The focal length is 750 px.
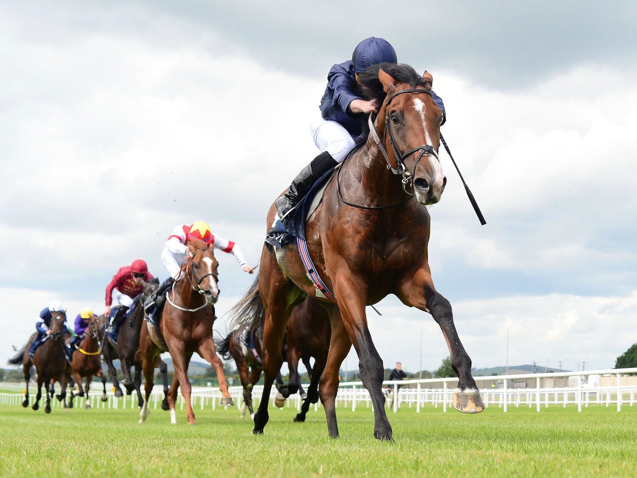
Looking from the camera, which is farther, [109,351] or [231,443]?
[109,351]

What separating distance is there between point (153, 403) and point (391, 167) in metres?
30.8

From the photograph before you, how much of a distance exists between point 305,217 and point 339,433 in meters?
2.05

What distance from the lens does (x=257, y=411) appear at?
24.2 feet

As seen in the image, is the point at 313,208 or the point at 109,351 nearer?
the point at 313,208

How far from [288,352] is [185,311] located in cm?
178

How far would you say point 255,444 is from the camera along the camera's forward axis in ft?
18.1

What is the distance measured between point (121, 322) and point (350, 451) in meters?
13.1

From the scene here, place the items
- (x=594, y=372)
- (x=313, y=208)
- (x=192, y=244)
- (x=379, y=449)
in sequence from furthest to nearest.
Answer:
1. (x=594, y=372)
2. (x=192, y=244)
3. (x=313, y=208)
4. (x=379, y=449)

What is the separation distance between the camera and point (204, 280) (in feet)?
36.6

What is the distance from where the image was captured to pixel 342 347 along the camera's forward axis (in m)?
6.74

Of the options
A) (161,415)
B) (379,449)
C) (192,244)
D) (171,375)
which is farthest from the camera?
(171,375)

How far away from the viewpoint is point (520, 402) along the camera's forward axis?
24.1 m

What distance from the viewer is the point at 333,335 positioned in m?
6.85

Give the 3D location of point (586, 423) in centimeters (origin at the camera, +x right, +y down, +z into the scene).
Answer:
(324, 223, 902)

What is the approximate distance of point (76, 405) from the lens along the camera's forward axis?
35963mm

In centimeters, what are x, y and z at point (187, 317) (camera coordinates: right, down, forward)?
(-208, 124, 1182)

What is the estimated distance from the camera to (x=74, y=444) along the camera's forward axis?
582 centimetres

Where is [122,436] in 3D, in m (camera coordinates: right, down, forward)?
(-1.89, 1.90, 7.20)

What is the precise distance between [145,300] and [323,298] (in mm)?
7128

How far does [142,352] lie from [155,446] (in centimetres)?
844

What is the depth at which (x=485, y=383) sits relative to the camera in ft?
102

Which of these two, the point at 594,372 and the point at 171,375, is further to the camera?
the point at 171,375
